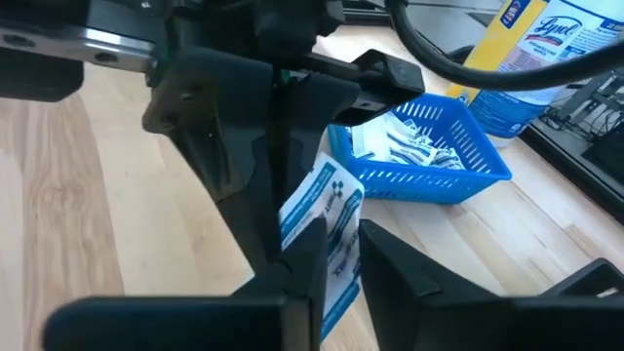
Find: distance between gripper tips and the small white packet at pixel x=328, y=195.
14 mm
